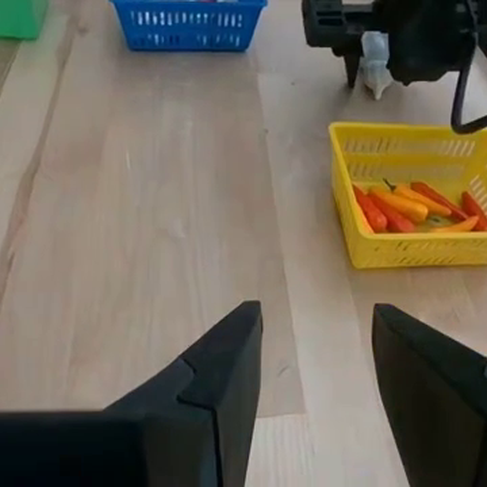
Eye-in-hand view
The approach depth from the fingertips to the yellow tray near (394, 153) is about 27 centimetres.
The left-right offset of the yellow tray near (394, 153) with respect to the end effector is 9 centimetres right.
